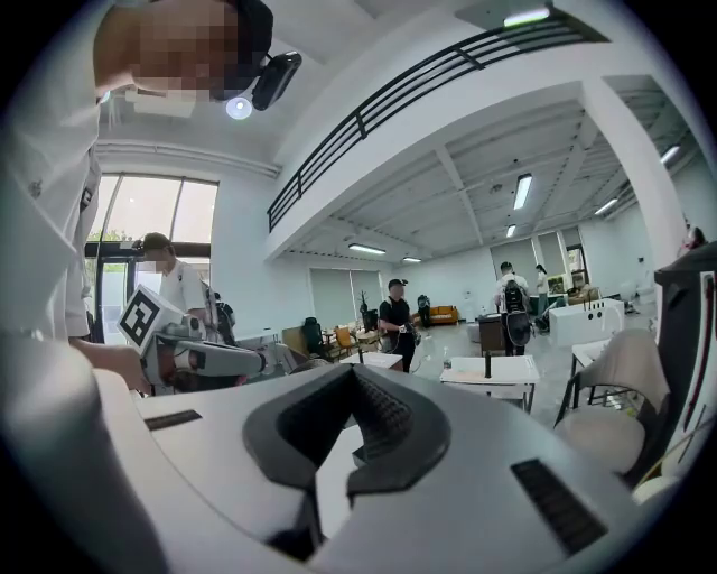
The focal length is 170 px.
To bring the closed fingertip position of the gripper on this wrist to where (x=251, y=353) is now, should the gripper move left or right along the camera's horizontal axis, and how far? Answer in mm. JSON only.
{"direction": "left", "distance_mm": 123}

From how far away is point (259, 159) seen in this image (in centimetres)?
339.0

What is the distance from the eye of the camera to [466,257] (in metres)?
4.72

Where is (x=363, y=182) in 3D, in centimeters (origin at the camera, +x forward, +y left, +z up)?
(164.0, -8.6, 106.6)

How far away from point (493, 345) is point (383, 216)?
3.16 meters

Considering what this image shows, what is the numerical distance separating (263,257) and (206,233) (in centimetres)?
146.6

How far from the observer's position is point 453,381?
41.59 inches

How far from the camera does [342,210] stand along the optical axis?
2616mm

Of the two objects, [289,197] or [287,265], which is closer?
[289,197]

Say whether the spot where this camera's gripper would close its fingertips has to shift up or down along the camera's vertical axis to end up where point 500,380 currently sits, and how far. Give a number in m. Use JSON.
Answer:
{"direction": "down", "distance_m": 0.606}

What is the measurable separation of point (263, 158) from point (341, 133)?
2742mm

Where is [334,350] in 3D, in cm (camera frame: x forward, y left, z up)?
(432.8, 56.0, -180.0)

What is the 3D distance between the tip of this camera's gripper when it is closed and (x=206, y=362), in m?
0.18

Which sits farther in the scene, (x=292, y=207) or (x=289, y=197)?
(x=289, y=197)

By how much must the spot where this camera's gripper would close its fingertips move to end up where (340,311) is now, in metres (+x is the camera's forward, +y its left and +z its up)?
(5.218, 0.483, -0.844)

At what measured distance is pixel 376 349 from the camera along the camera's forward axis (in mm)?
4624

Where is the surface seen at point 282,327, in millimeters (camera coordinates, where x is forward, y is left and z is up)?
(3868, 1761, -1095)

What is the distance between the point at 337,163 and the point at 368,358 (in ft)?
7.90

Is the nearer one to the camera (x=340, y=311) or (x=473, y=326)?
(x=473, y=326)

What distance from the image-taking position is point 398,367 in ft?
5.64

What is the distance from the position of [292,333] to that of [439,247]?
5.09 metres

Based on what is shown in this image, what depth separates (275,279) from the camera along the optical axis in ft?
12.87

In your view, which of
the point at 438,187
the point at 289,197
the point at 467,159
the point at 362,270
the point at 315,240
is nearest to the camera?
the point at 467,159

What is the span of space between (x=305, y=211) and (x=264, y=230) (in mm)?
2128

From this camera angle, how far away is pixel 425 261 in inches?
221.95

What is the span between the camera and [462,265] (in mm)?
4815

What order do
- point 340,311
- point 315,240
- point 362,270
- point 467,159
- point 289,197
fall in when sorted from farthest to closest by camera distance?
point 362,270, point 340,311, point 315,240, point 289,197, point 467,159
